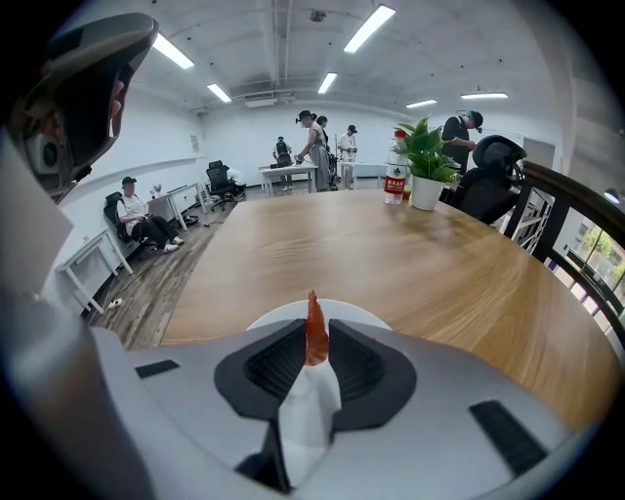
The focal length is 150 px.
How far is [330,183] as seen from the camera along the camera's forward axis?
254.4 centimetres

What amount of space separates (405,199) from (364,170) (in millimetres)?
2889

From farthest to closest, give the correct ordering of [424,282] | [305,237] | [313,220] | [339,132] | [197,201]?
[339,132]
[197,201]
[313,220]
[305,237]
[424,282]

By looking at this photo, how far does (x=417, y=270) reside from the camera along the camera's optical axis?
9.14 inches

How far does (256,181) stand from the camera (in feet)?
16.595

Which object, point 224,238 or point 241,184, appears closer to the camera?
point 224,238

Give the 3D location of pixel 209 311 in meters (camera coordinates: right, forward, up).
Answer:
(-0.156, 0.178, -0.090)

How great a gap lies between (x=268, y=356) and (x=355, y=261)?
217 mm

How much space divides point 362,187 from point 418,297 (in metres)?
4.535

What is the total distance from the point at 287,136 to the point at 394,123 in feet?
13.985

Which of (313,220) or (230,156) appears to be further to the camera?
(230,156)

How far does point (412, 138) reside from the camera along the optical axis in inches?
14.28

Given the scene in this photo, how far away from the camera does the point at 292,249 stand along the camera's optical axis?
0.987 feet

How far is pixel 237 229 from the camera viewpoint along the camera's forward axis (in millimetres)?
384

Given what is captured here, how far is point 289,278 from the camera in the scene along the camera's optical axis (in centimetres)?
23.3

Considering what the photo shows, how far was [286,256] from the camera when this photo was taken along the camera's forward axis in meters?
0.283

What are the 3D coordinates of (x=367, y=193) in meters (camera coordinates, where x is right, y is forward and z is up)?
(0.236, 0.638, 0.255)

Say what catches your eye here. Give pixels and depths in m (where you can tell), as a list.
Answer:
- shrimp (316,332)
- bottle (395,175): 0.457 m
- black railing (554,229)
- potted plant (426,165): 0.398 m
